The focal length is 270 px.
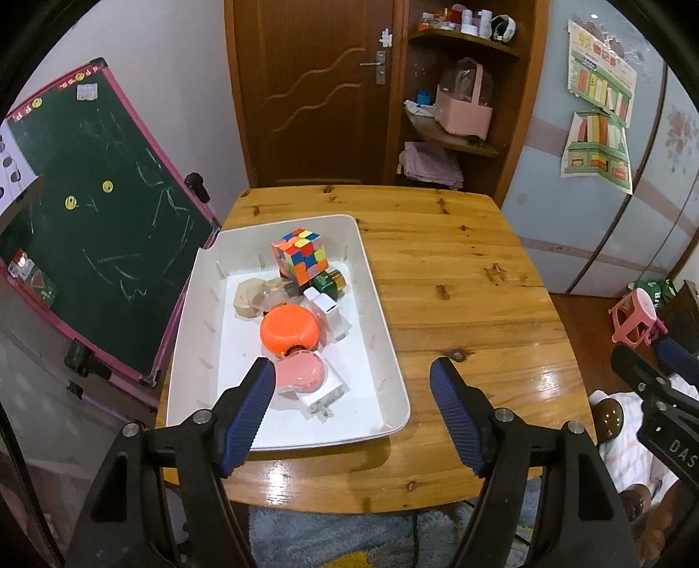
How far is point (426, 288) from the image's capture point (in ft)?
1.403

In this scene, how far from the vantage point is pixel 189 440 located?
6.2 centimetres

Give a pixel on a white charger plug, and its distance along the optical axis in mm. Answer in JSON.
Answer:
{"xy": [325, 395], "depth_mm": 291}

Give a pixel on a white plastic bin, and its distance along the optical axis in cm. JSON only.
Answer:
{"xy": [395, 362], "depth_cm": 25.5}

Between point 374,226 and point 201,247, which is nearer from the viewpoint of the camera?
point 374,226

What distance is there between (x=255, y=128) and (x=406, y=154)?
865 mm

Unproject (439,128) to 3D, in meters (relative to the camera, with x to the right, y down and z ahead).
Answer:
(0.365, -0.666, 0.897)

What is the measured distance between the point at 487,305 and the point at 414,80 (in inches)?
49.00

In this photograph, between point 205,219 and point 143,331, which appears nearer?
point 143,331

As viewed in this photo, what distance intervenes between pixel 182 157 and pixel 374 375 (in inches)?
43.28

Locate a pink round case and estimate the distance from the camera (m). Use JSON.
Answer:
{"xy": [301, 371], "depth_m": 0.289}

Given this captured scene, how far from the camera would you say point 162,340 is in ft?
1.640

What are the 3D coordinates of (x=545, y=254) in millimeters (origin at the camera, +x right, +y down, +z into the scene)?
(963, -190, 1054)

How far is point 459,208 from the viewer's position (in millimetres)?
584

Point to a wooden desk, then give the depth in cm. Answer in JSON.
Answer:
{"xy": [472, 306], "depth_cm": 40.6}

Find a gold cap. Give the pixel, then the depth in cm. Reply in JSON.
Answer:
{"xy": [339, 279], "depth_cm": 39.5}

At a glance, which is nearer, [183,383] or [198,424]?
[198,424]

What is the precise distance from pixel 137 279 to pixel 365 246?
19.70 inches

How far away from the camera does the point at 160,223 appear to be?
0.527m

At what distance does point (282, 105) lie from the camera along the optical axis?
1170 millimetres

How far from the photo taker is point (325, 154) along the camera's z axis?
4.629ft

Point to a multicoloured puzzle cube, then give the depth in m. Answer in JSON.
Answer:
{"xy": [300, 255], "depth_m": 0.355}

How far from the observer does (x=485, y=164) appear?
0.886 m
